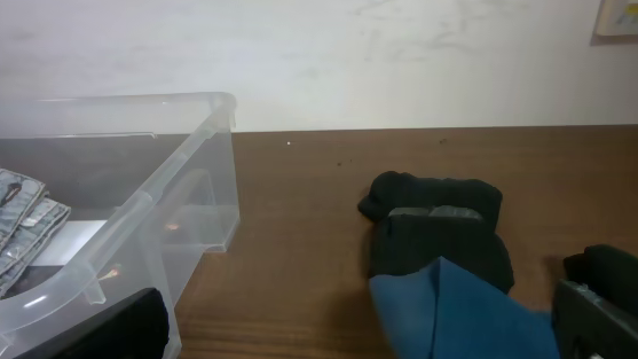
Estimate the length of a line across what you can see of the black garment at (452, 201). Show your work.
True size ~ 14.0 cm
Edges: (367, 195), (500, 205)
Apparent size = sqrt((500 - 367)**2 + (205 - 195)**2) = 133 px
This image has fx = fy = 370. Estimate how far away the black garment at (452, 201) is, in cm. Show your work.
Depth = focal length * true size / apparent size = 370 * 14.0 / 133 = 38.9 cm
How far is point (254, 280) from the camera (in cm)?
34.0
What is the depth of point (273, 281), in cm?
33.7
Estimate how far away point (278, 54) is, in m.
0.569
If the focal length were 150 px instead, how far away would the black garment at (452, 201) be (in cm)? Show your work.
Depth = focal length * true size / apparent size = 150 * 14.0 / 133 = 15.8 cm
